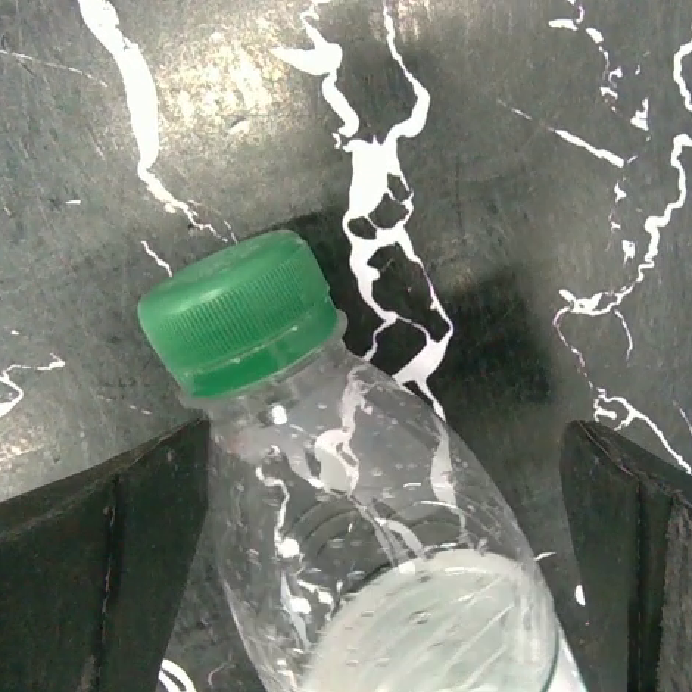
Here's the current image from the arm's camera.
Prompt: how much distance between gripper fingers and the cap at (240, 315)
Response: approx. 47 millimetres

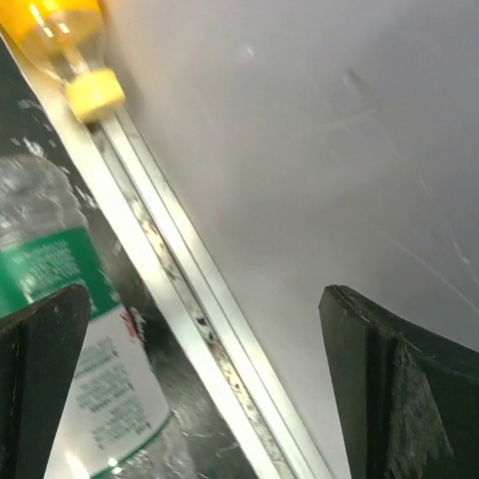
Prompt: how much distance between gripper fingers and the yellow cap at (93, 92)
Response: approx. 141 millimetres

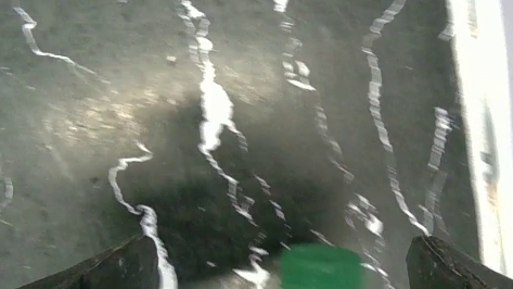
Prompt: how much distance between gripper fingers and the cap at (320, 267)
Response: approx. 46 millimetres

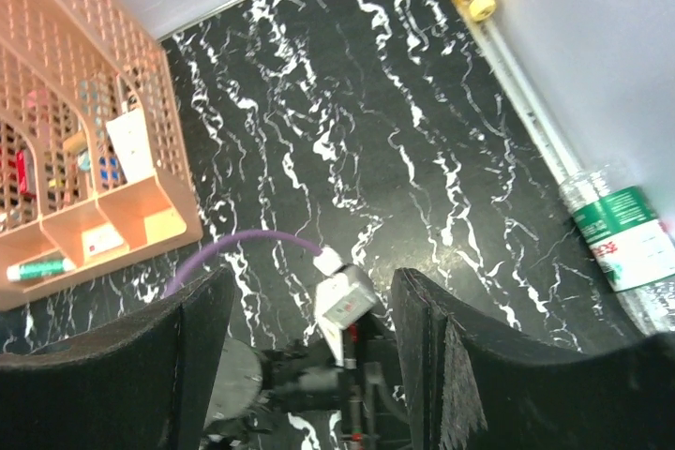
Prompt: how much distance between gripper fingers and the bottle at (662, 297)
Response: approx. 403 millimetres

